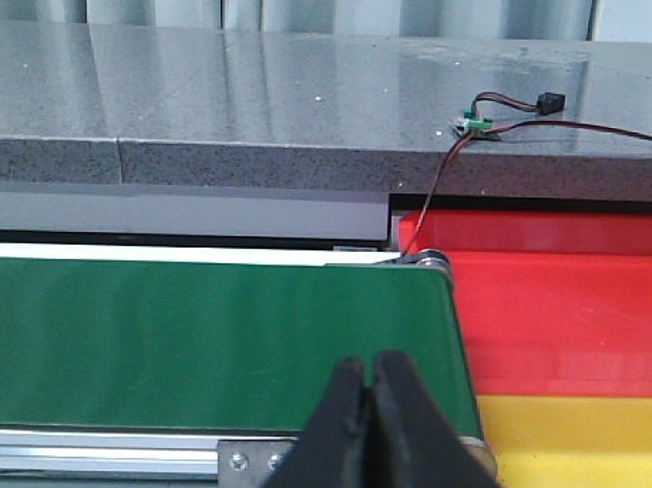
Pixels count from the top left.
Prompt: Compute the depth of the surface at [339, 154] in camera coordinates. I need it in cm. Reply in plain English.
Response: The range from the camera to the surface at [339, 154] is 56.0 centimeters.

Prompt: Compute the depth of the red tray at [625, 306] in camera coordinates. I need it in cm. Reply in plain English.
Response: The range from the camera to the red tray at [625, 306] is 51.4 centimeters.

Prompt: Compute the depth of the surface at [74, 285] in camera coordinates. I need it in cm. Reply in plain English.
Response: The range from the camera to the surface at [74, 285] is 40.6 centimeters.

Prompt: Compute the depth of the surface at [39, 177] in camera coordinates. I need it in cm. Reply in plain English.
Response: The range from the camera to the surface at [39, 177] is 58.6 centimeters.

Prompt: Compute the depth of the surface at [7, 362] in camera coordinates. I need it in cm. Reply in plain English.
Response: The range from the camera to the surface at [7, 362] is 34.1 centimeters.

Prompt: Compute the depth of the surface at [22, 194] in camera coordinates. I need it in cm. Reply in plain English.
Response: The range from the camera to the surface at [22, 194] is 60.9 centimeters.

